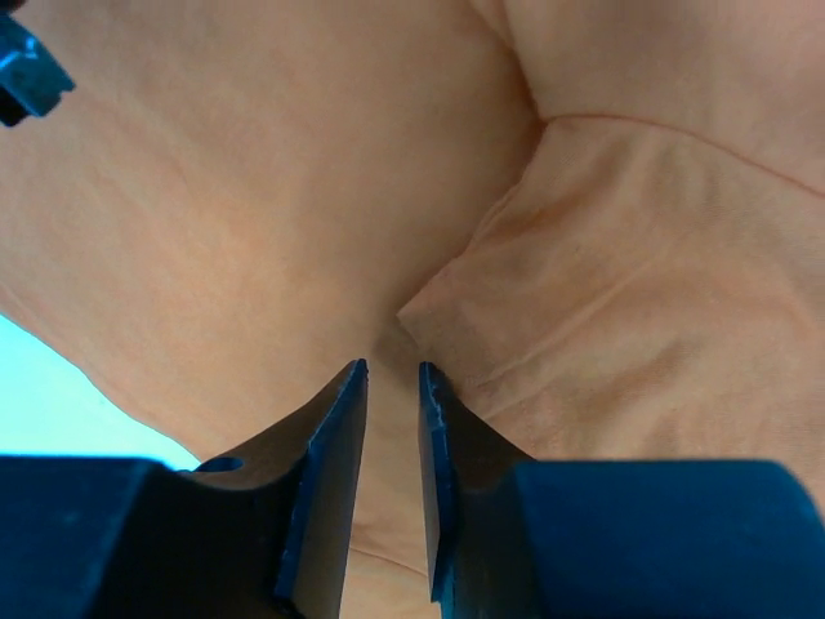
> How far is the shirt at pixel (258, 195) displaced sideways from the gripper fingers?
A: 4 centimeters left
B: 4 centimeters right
A
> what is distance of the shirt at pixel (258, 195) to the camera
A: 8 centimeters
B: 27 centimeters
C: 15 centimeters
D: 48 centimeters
C
